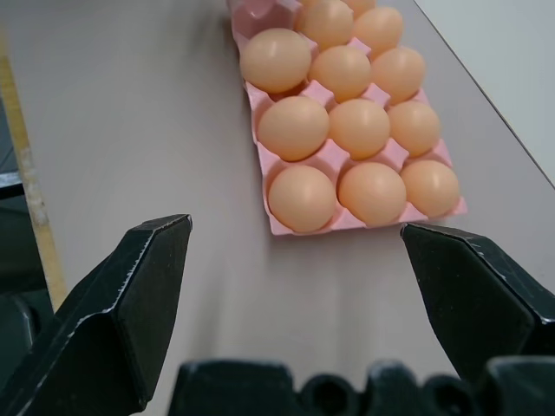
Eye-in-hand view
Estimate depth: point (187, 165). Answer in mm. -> Approximately 225 millimeters.
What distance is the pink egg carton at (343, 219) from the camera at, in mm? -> Close to 202 millimeters.
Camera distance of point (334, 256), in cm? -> Depth: 22.3 centimeters.
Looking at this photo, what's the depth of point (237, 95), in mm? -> Close to 260 millimeters.
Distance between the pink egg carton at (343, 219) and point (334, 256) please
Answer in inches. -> Just about 1.3 inches.
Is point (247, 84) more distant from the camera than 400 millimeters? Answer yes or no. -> No.
